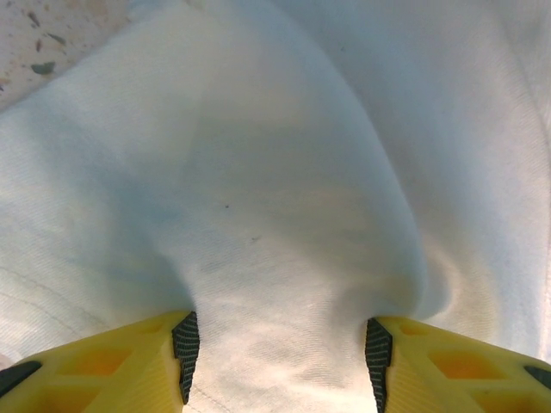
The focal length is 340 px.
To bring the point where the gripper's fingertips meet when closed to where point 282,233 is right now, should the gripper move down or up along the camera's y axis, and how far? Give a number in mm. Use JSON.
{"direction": "up", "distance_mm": 27}

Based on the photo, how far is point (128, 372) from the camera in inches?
2.37

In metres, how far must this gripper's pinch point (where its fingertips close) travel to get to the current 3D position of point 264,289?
0.012

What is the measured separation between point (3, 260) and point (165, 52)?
65mm

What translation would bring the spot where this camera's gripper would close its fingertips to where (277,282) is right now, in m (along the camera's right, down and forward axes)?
(-0.001, -0.013, 0.001)

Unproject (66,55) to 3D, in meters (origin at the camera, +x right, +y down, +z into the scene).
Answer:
(-0.042, -0.030, 0.066)

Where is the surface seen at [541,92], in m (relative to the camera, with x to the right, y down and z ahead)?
(0.066, -0.028, 0.082)

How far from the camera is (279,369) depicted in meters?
0.108

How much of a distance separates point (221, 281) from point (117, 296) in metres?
0.028

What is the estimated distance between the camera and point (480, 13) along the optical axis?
7.3cm

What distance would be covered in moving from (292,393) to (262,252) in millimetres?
57

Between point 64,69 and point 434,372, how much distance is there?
93 mm

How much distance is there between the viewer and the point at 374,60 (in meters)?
0.074

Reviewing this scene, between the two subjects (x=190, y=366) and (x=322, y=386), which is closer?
(x=190, y=366)

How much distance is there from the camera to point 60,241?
0.081 meters

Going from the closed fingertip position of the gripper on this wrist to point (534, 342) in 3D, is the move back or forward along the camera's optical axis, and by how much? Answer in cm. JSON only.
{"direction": "forward", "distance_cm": 2.5}

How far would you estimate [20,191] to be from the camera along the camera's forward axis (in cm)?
7.6

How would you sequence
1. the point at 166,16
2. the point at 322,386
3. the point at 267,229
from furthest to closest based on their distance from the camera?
the point at 322,386
the point at 267,229
the point at 166,16

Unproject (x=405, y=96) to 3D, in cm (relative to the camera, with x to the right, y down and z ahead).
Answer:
(3.1, -2.6, 7.8)

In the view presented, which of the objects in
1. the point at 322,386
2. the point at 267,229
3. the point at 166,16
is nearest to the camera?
the point at 166,16

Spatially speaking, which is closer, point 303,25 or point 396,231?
point 303,25

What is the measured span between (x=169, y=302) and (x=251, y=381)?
0.041 metres

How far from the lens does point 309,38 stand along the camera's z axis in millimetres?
71

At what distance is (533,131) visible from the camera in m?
0.086

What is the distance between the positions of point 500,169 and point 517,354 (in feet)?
0.155

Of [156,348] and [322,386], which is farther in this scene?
[322,386]

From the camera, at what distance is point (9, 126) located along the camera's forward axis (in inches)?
2.76
